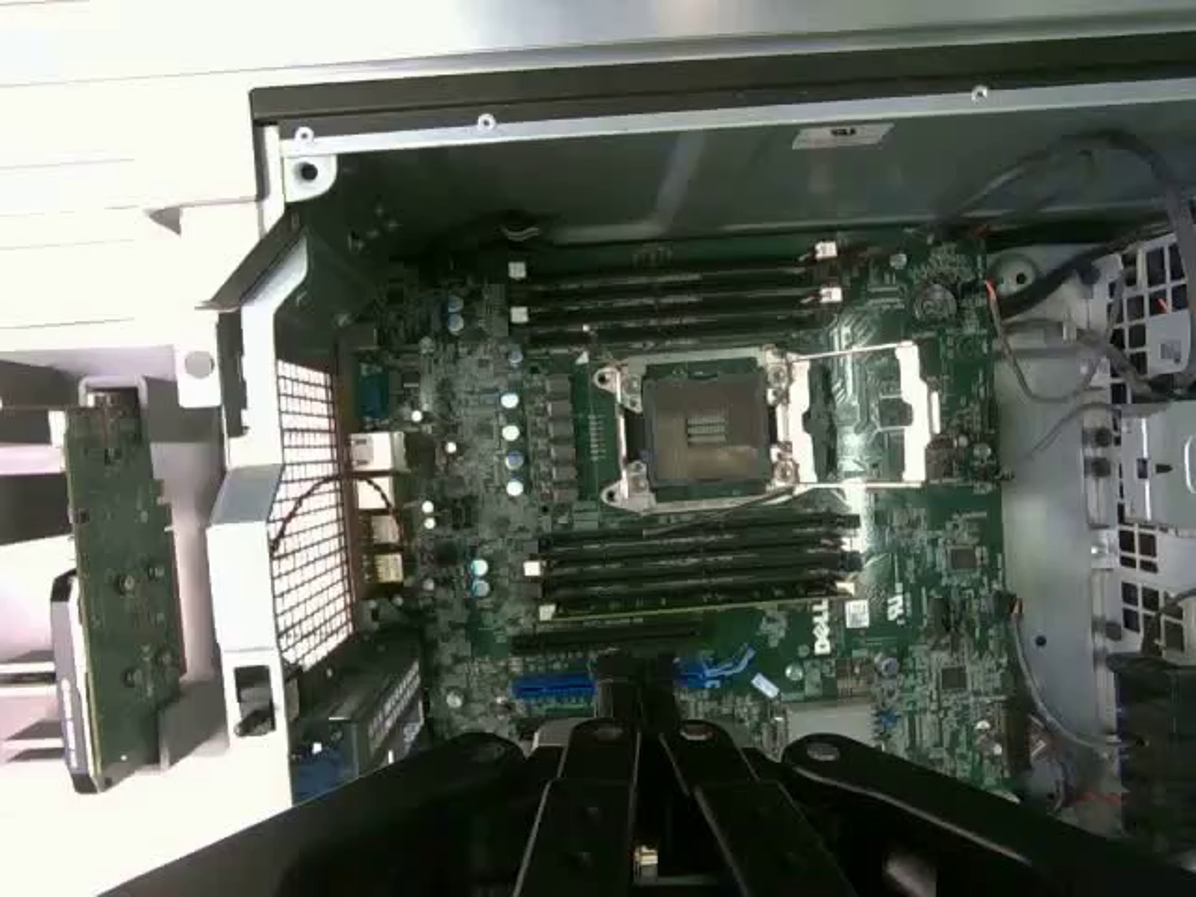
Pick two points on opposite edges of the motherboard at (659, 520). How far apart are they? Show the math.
Real size ≈ 30.3 cm
Edge pixels: (365, 533), (999, 507)
Apparent size = √((999 - 365)² + (533 - 507)²) = 635 px
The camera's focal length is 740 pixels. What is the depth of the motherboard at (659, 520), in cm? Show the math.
Distance = focal length · real size / apparent size = 740 · 30.3 / 635 = 35.3 cm
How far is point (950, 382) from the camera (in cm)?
35.3
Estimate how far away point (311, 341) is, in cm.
27.4
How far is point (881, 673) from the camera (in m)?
0.357
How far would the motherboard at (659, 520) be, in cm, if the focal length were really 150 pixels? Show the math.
Distance = focal length · real size / apparent size = 150 · 30.3 / 635 = 7.2 cm
